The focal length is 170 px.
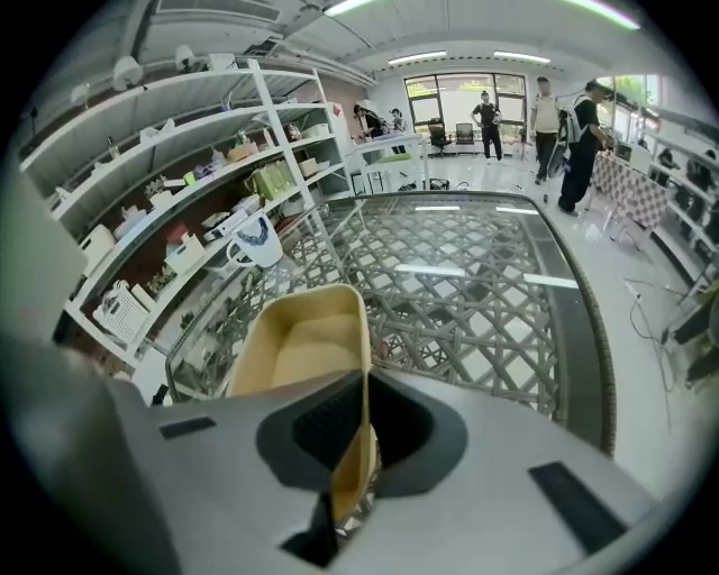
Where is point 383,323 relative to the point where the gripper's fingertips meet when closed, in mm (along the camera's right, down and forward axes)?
(27, -11, 74)

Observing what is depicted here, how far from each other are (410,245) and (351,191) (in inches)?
102.71

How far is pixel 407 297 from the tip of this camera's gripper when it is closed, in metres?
0.11

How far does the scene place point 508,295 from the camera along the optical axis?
155 millimetres

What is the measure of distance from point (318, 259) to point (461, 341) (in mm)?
263

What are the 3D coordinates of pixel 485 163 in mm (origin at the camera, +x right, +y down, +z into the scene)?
(2735, -2775, 2852)

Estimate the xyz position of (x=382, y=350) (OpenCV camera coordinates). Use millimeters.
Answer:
(17, 64, 159)

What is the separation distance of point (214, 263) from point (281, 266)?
1.38m

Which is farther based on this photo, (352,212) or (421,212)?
(352,212)

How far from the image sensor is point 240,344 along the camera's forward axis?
21.2cm

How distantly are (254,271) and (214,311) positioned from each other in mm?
123

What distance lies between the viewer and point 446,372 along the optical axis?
128 mm

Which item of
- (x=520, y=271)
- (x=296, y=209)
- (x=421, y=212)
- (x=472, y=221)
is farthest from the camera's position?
(x=296, y=209)

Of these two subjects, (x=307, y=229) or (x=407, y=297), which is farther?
(x=307, y=229)

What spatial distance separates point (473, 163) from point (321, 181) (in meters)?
3.41

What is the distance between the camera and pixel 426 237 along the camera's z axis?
0.878 feet

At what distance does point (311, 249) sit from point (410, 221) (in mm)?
209

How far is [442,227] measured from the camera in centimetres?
27.6

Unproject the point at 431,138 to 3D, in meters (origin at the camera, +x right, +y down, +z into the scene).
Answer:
(1.941, -4.275, 3.814)

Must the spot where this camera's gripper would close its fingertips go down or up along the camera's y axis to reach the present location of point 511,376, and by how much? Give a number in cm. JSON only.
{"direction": "down", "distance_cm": 2.3}

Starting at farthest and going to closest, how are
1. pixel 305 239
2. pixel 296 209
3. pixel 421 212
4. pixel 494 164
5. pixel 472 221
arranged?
pixel 494 164, pixel 296 209, pixel 305 239, pixel 421 212, pixel 472 221

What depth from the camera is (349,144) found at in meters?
2.25

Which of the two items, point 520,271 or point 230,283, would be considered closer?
point 520,271

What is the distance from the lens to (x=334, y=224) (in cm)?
40.1

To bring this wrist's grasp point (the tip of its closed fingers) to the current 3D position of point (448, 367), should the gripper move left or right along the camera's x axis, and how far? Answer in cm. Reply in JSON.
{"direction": "right", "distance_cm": 8.0}

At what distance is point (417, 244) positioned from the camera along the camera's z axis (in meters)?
0.26

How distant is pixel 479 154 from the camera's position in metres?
3.65
